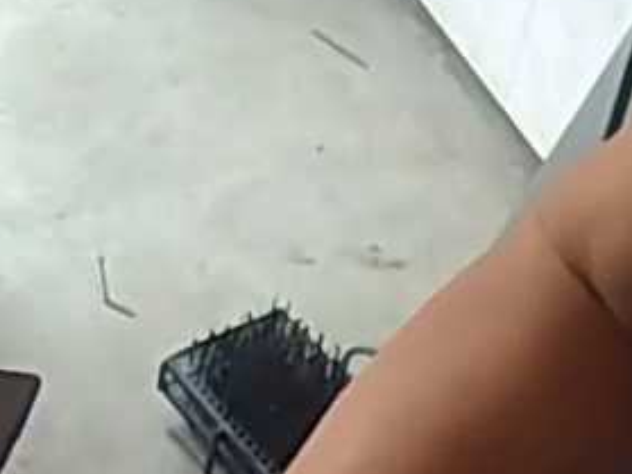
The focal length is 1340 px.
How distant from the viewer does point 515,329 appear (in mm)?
379

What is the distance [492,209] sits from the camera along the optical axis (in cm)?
158.3

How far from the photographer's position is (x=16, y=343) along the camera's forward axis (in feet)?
4.483

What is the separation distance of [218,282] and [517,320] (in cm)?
108.4

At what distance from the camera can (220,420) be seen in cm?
121.6

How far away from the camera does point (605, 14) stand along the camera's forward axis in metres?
1.489

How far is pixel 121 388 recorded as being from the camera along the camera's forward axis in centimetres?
134.2

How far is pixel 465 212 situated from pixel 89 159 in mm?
444

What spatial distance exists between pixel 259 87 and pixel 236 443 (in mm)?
611

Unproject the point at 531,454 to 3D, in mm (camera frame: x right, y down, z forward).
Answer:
(58, 59, 374)

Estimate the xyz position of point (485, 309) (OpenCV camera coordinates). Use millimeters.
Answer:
(48, 20, 387)

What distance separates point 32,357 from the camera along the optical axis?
1359 millimetres

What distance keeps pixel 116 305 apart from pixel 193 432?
0.748 feet

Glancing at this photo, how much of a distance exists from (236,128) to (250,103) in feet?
0.168

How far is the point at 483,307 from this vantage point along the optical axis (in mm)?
389

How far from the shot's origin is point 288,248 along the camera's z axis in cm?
150.7

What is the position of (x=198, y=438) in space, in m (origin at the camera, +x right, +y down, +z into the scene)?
(-0.110, 0.186, 1.237)

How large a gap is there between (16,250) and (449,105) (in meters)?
0.593
